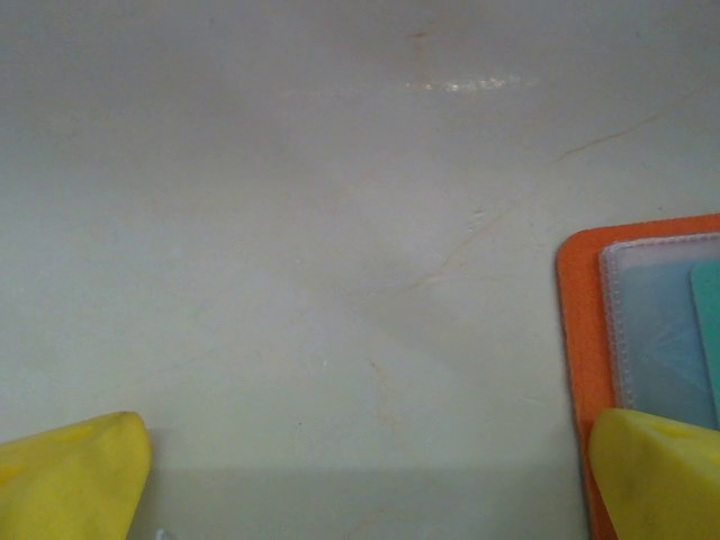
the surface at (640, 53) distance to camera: 4 inches
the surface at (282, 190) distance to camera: 4 inches
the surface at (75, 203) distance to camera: 4 inches
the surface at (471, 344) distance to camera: 4 inches
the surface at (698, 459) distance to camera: 3 inches
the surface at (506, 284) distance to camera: 4 inches
